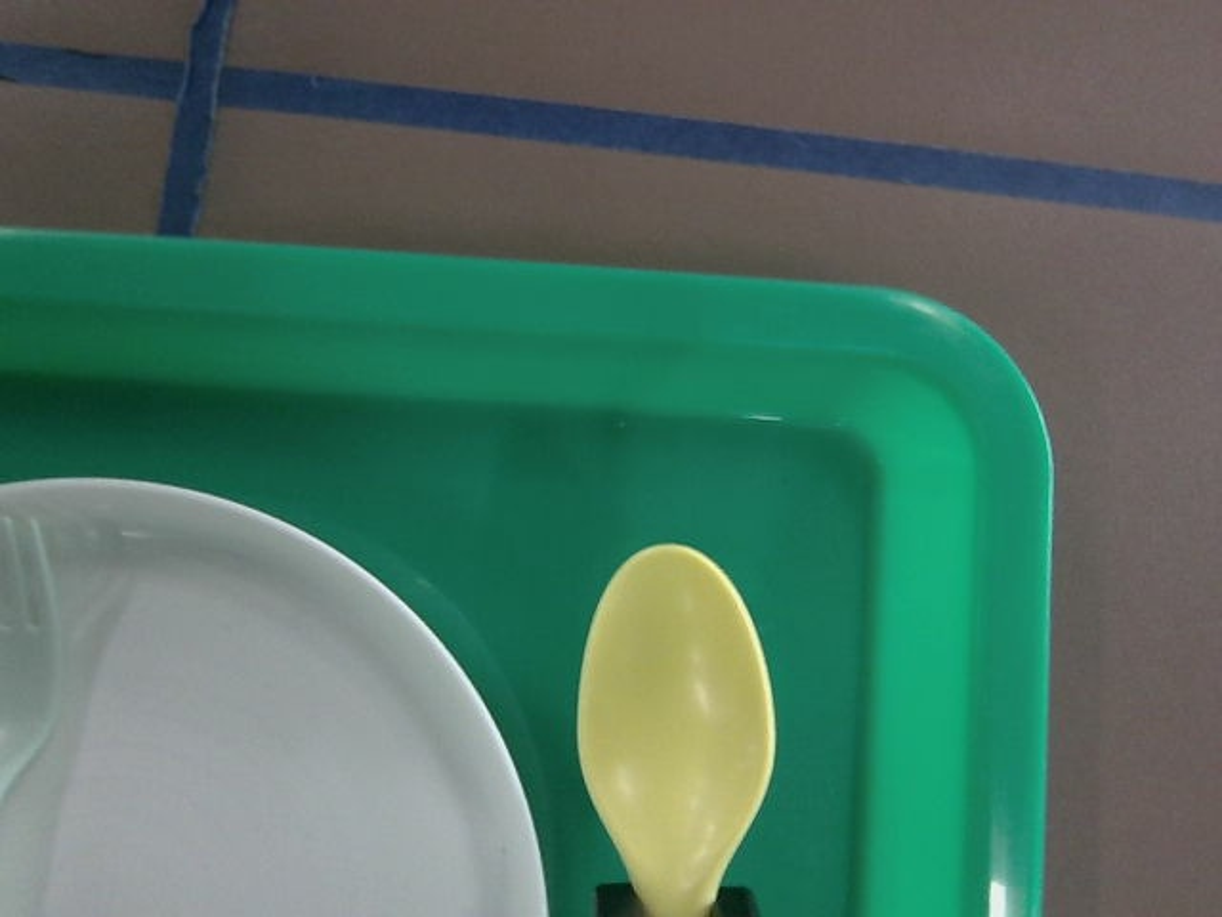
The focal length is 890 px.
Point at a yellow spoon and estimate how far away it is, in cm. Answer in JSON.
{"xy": [676, 725], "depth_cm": 15.2}
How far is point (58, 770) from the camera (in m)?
0.187
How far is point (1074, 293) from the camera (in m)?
0.213
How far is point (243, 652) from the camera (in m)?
0.190
